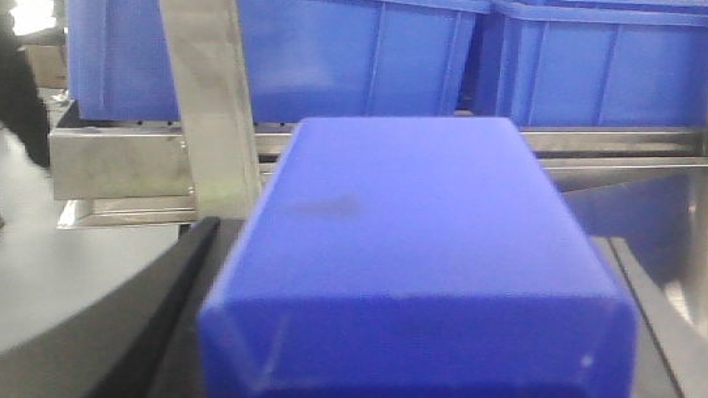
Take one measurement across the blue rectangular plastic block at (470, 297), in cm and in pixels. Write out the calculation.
Actual span ≈ 4.4 cm
Endpoints: (208, 297), (628, 297)
Apparent span = 628 − 208 = 420 px
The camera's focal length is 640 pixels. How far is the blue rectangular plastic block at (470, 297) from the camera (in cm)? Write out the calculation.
Depth = focal length × actual span ÷ apparent span = 640 × 4.4 ÷ 420 = 6.7 cm
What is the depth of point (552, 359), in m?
0.07
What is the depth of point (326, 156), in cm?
11.0
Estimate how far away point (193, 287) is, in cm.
9.8
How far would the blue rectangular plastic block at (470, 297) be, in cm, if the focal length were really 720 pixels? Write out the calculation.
Depth = focal length × actual span ÷ apparent span = 720 × 4.4 ÷ 420 = 7.5 cm
